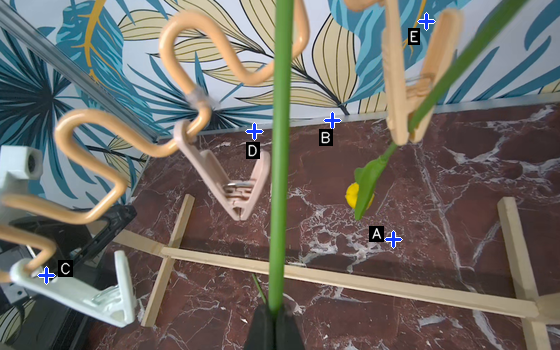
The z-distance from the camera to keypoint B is 22 in.
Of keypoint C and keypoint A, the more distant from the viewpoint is keypoint A.
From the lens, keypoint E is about 15 in away.
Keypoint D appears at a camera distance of 25 in.
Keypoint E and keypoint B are 9 in apart.
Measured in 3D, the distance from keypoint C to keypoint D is 20 in.
